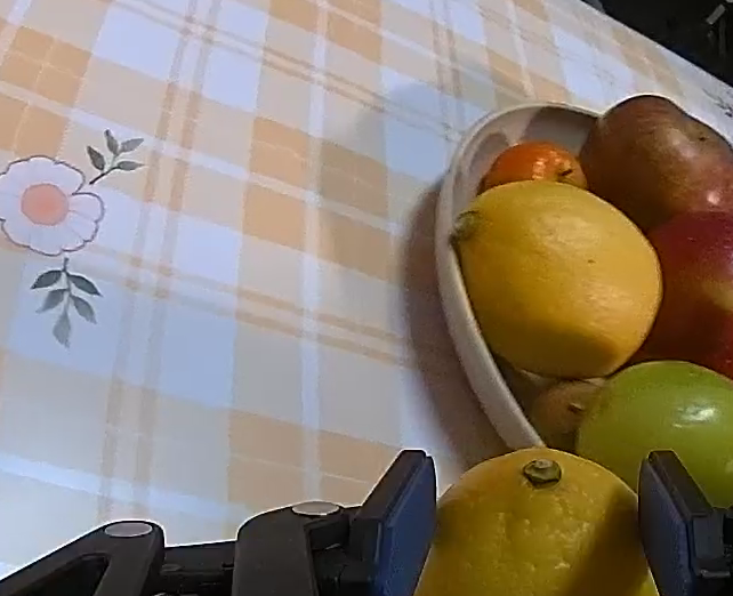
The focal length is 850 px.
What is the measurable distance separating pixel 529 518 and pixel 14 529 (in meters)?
0.104

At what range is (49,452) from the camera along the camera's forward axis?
17.6 cm

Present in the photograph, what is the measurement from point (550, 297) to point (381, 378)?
2.03 inches

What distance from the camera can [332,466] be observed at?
0.212m

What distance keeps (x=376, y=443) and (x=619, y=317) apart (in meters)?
0.076

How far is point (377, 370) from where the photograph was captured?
0.777ft

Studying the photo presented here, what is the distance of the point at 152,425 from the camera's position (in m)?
0.193

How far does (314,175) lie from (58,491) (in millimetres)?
133

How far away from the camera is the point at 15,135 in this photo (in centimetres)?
21.4

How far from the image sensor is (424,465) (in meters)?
0.140

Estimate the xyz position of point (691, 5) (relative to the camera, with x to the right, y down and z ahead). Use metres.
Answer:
(0.480, -0.447, 1.171)

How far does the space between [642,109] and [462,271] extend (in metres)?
0.111

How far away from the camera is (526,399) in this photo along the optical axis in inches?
9.46

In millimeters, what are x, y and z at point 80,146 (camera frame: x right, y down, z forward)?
(-80, -40, 224)

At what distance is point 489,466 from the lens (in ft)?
0.547

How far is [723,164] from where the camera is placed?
11.34 inches

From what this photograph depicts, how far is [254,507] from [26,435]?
0.055 metres

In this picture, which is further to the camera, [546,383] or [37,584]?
[546,383]

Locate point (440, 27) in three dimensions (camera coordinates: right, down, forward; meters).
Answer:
(0.030, -0.117, 0.359)
